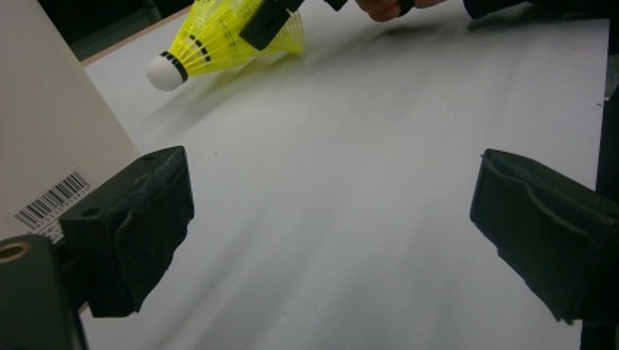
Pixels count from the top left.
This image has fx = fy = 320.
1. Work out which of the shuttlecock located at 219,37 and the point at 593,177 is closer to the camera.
Of the shuttlecock located at 219,37 and the point at 593,177, the lower depth value goes to the point at 593,177.
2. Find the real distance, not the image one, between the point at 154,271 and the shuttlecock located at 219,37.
The shuttlecock located at 219,37 lies at a distance from the point at 154,271 of about 9.0 inches.
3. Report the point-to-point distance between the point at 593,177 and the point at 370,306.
Between the point at 593,177 and the point at 370,306, the distance is 5.2 inches.
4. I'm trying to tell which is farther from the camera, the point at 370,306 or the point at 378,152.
Comparing how far the point at 370,306 and the point at 378,152 are from the camera, the farther is the point at 378,152.
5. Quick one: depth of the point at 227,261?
The point at 227,261 appears at a camera distance of 6.3 inches.
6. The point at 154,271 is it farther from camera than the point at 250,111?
Nope.
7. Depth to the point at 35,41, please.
Along the camera's viewing axis, the point at 35,41 is 4.6 inches out.
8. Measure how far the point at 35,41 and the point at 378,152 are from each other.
The point at 35,41 and the point at 378,152 sit about 6.7 inches from each other.
